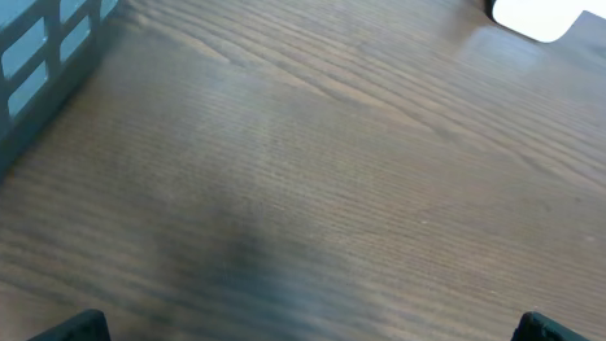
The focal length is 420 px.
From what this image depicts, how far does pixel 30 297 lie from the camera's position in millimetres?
173

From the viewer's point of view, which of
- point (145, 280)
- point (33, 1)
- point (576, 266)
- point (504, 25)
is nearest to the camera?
point (33, 1)

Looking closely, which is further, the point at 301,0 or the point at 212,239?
the point at 301,0

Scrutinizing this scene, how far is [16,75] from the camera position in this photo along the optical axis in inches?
6.26

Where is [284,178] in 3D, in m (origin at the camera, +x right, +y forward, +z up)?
(-0.011, 0.251, -0.005)

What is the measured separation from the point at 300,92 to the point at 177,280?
6.19 inches

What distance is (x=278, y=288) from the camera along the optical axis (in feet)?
0.689

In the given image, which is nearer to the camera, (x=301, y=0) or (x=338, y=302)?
(x=338, y=302)

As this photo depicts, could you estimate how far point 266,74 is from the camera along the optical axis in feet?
0.974

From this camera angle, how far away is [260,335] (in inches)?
7.64

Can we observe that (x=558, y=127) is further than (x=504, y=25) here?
No

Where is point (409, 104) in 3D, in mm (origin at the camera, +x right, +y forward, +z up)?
(83, 331, 52)

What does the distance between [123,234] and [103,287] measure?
27mm

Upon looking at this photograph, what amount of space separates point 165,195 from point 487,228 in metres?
0.207

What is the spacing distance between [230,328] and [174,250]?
0.152 feet

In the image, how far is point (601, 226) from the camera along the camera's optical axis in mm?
324

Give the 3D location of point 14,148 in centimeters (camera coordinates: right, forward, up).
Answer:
(-13.1, 19.2, 1.0)

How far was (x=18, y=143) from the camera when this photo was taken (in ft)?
0.638

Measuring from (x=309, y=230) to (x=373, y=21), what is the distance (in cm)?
23.0

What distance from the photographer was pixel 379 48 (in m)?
0.361

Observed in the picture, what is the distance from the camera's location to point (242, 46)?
0.306 metres

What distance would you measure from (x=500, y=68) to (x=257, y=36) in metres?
0.245

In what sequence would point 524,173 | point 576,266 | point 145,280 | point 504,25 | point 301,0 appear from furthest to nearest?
1. point 504,25
2. point 301,0
3. point 524,173
4. point 576,266
5. point 145,280
